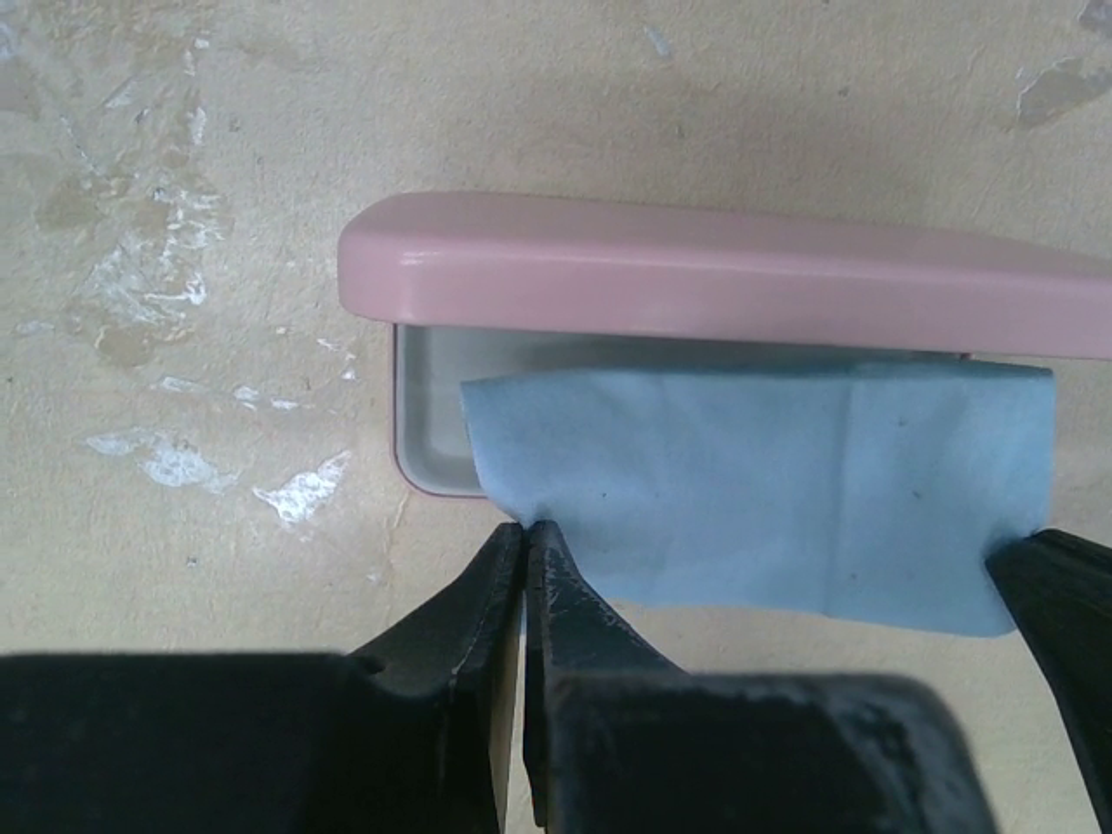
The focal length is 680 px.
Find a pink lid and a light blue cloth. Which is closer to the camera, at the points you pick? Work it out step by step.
Pink lid: pixel (508, 261), depth ≈ 10.6 cm
Light blue cloth: pixel (840, 490), depth ≈ 15.6 cm
Comparison: 10.6 < 15.6
Answer: pink lid
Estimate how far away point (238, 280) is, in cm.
18.3
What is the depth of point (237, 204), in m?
0.178
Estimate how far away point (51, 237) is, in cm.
17.6
